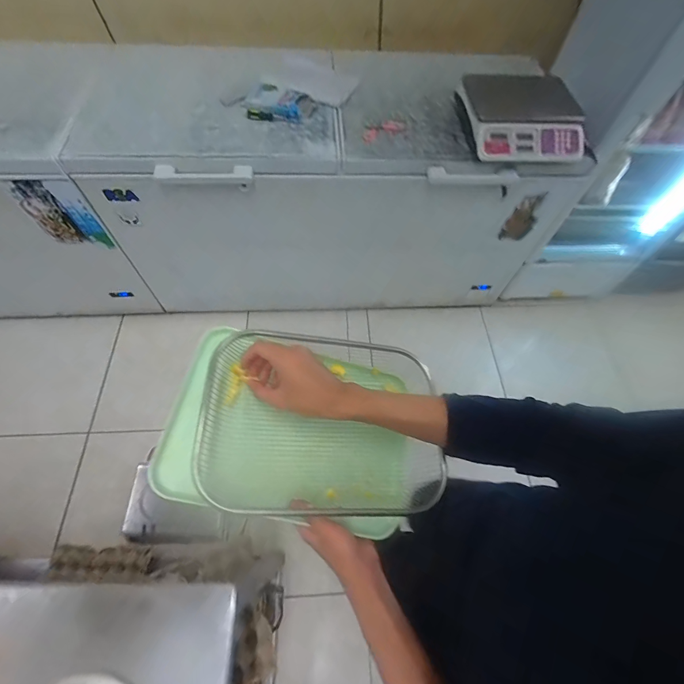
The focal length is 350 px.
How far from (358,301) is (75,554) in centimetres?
145.5

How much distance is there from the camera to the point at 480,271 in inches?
67.29

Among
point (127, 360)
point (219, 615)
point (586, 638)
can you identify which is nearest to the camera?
point (586, 638)

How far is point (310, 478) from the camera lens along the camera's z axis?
0.442 metres

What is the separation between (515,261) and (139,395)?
1905 mm

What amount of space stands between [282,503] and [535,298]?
1.867 meters

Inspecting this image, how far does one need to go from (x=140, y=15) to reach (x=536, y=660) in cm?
241.4

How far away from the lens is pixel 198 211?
1.239 m

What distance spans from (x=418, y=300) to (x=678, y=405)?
5.713ft

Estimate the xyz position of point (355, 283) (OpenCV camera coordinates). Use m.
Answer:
(0.067, -0.288, 1.729)

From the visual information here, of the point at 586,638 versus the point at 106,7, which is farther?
the point at 106,7

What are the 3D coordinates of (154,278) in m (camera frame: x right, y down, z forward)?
(-0.820, -0.275, 1.531)

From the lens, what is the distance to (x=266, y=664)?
0.816 metres

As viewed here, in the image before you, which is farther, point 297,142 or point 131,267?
point 131,267

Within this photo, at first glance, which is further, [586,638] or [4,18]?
[4,18]

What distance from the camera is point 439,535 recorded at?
42.2 centimetres

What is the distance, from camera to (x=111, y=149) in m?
1.079

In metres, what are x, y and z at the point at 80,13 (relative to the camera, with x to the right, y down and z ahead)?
(-1.072, -1.346, 1.439)

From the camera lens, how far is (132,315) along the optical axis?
1715mm

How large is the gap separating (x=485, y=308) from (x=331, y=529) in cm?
171.8

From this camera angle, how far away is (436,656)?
0.357 m

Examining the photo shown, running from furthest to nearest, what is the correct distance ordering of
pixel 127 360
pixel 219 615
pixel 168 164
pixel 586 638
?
1. pixel 127 360
2. pixel 168 164
3. pixel 219 615
4. pixel 586 638

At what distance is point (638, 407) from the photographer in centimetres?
203.4
